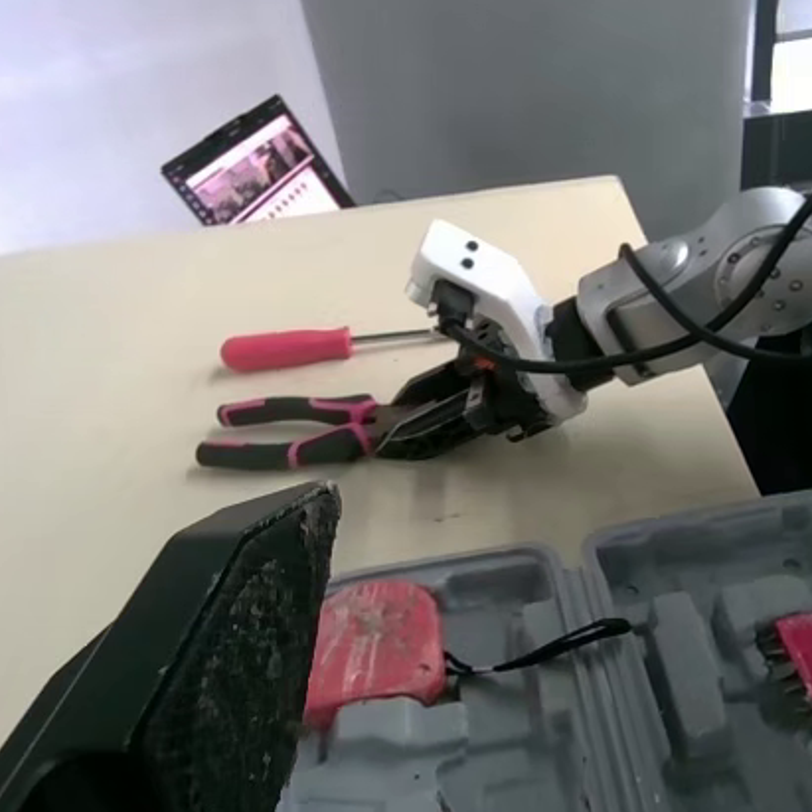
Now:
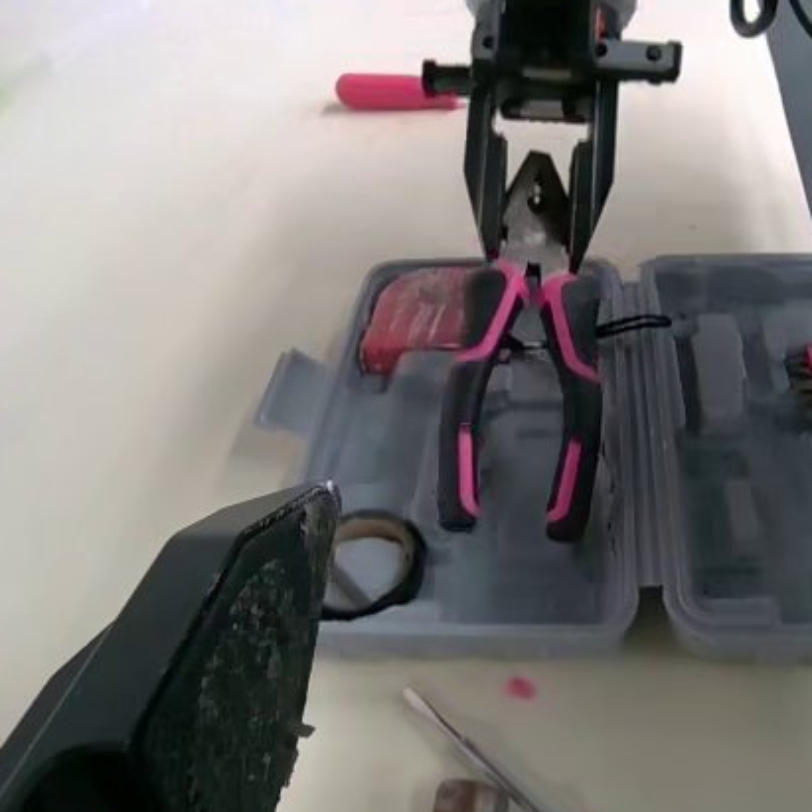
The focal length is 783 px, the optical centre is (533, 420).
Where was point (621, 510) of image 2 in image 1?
out of view
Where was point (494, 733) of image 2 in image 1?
out of view
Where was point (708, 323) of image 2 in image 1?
[665, 607]
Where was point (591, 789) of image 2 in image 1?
out of view
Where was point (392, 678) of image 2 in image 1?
out of view
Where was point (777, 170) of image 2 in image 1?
[689, 387]
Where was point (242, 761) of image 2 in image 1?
on the gripper
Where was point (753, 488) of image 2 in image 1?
out of view
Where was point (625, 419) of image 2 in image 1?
[605, 762]
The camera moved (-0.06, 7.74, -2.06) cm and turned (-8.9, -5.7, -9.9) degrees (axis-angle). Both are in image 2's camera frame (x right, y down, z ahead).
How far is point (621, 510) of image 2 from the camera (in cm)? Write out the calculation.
In image 1: out of view, so can't triangulate
Estimated depth: about 25.9 cm
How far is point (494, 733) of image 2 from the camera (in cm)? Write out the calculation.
In image 1: out of view, so can't triangulate
Estimated depth: about 23.2 cm
